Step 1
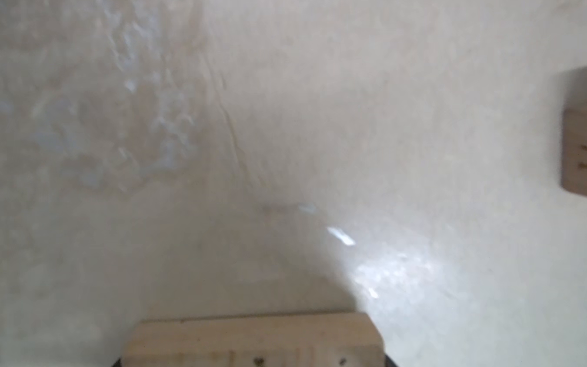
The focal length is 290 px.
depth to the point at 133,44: 0.073 meters
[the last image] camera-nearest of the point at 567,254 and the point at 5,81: the point at 5,81
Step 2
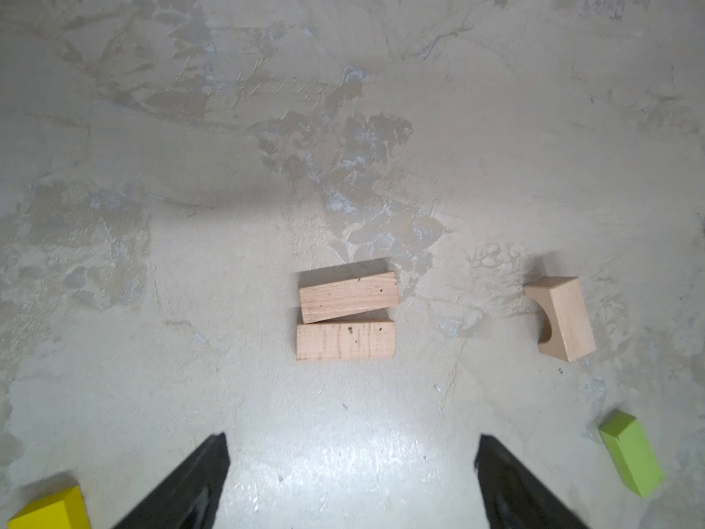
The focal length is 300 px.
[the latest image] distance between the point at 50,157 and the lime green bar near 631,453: 0.513 meters
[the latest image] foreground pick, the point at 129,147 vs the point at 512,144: the point at 129,147
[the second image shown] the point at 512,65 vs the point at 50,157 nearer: the point at 50,157
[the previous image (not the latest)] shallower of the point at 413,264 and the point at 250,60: the point at 250,60
